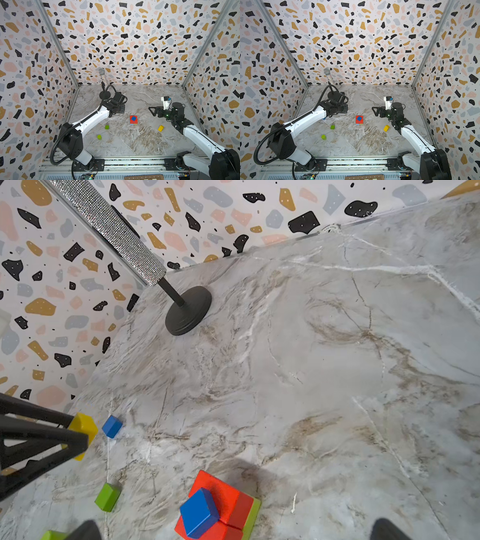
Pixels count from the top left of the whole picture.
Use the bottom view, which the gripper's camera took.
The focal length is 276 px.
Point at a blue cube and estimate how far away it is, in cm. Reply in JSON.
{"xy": [200, 513], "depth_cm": 25.4}
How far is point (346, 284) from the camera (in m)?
0.379
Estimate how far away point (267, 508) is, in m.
0.285
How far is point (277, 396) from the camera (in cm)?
34.8
